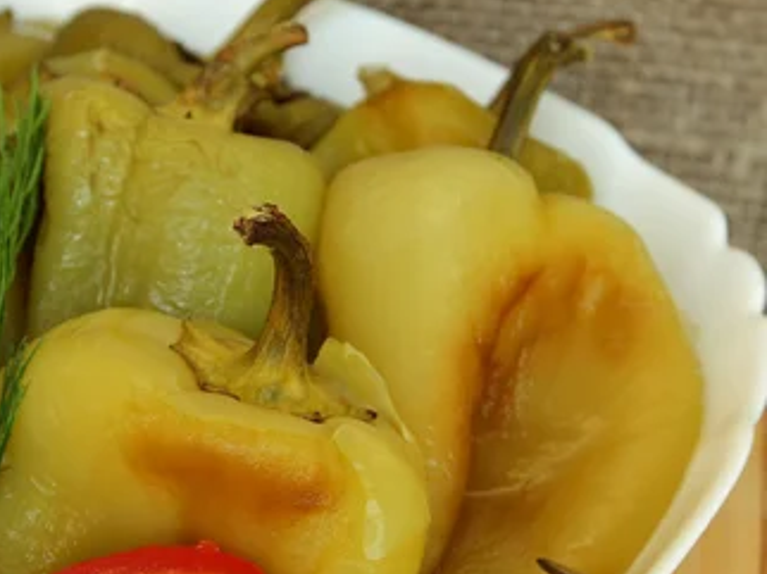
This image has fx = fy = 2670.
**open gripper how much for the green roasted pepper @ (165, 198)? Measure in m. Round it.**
Roughly 0.05 meters.

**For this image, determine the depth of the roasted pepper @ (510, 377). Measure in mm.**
It's about 429 millimeters away.

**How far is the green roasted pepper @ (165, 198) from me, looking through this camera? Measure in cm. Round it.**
Depth: 43 centimeters.

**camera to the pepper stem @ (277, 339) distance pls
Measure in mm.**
The depth is 387 millimeters.

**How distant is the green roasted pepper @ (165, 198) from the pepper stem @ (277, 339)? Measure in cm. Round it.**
Estimated: 5 centimeters.

